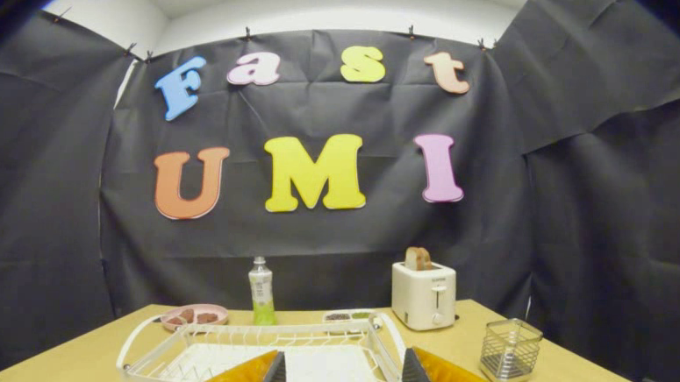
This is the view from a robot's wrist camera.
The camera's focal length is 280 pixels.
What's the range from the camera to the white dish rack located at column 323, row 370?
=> Approx. 15.4 inches.
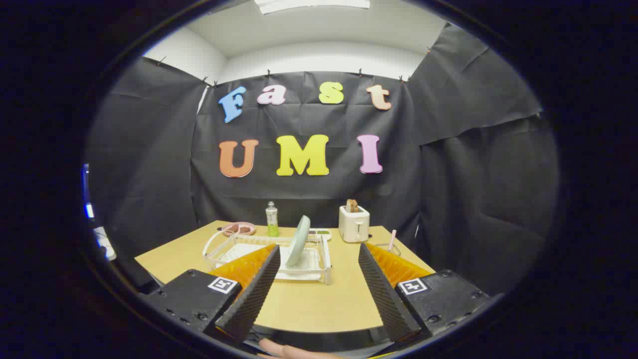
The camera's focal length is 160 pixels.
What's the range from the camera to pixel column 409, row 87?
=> Approx. 38.4 inches.
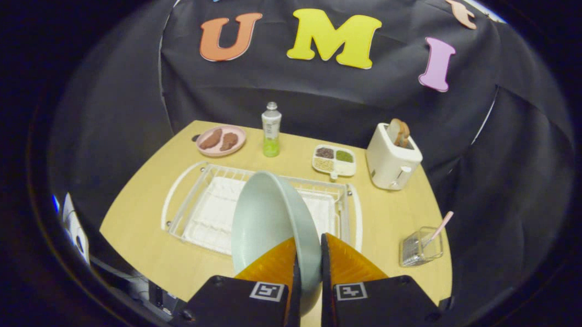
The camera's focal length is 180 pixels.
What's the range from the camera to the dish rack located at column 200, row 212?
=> Approx. 16.7 inches.
